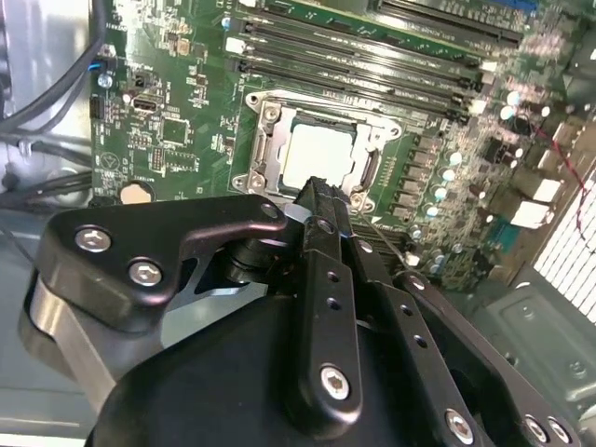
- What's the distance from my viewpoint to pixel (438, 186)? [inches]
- 10.2 in
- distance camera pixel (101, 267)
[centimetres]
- 6.6 cm
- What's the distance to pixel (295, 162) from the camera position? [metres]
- 0.241 m
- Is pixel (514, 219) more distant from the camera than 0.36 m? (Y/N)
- N
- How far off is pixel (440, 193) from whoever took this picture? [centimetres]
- 25.8 cm
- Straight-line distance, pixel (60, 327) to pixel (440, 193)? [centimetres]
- 24.1 cm
